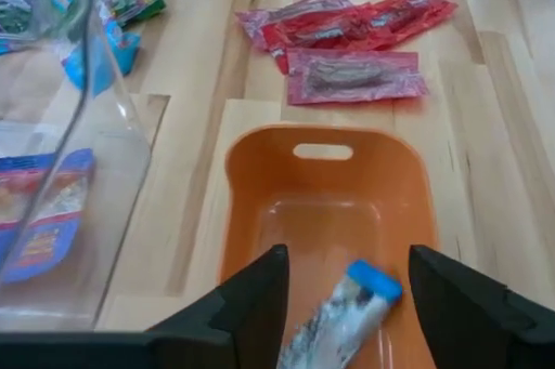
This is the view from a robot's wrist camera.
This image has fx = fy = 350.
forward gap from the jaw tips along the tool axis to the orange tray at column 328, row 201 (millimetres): 117
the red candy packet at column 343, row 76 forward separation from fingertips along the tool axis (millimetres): 204
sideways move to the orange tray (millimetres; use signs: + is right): -4
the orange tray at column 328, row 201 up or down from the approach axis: down
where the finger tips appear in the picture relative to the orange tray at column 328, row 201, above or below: below
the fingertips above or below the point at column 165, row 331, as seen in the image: above
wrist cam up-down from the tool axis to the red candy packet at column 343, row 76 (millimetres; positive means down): -51
